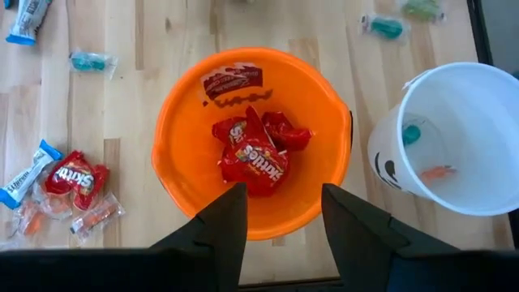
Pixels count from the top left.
tool-frame move to the white bucket @ (460, 101) = 0.22 metres right; 0.00 metres up; 0.21 metres forward.
the orange bucket @ (293, 90) ahead of fingertips along the gripper's axis = 0.18 metres.
distance, fingertips to the red candy packet @ (79, 178) = 0.31 metres.
tool-frame planar TCP move to the orange bucket @ (293, 90) = 0.02 metres right; 0.02 metres up.
